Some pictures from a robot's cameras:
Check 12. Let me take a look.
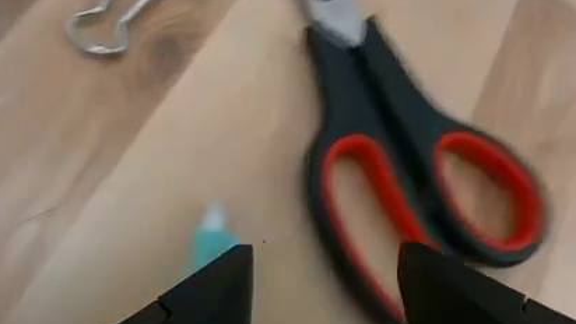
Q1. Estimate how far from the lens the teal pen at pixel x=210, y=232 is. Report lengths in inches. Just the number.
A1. 4.8

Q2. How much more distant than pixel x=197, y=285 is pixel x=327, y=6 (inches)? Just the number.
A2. 2.8

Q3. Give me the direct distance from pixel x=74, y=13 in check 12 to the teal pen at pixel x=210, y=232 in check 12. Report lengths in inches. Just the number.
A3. 2.9

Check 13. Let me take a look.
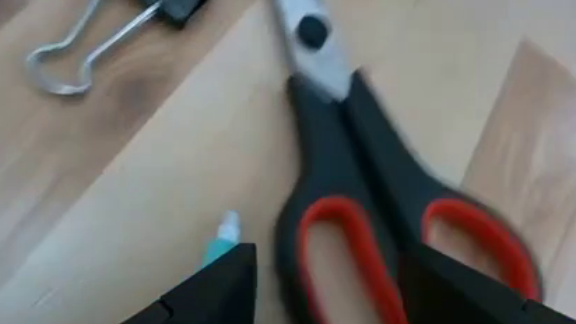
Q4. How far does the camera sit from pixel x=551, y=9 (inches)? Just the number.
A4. 6.8

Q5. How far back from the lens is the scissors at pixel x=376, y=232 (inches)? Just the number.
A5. 4.6

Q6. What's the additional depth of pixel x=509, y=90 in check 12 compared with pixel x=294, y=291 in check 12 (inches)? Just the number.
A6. 1.7

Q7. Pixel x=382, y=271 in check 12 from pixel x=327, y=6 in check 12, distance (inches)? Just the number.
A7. 3.4

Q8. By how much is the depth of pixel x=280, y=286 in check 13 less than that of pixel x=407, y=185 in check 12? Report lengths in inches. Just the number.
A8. 1.0

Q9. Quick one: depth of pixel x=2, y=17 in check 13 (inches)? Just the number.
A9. 4.3

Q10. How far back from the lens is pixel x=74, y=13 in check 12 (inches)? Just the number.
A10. 5.1

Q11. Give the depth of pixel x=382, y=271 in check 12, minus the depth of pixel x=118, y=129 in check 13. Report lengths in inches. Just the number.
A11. 0.9

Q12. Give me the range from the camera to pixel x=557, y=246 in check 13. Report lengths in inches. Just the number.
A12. 5.5

